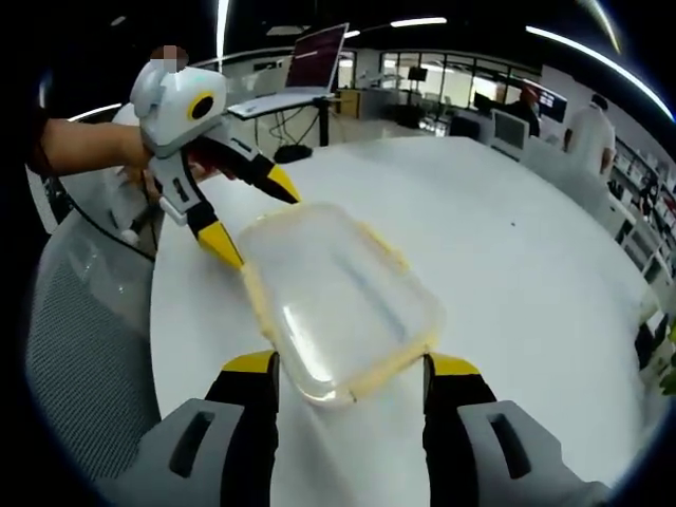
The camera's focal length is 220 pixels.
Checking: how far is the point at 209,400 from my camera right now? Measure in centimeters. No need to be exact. Approximately 6 centimetres.
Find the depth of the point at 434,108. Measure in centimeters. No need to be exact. Approximately 399 centimetres.
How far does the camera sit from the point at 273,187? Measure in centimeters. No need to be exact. Approximately 21 centimetres.
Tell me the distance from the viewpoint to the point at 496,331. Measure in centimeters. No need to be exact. Approximately 19 centimetres.
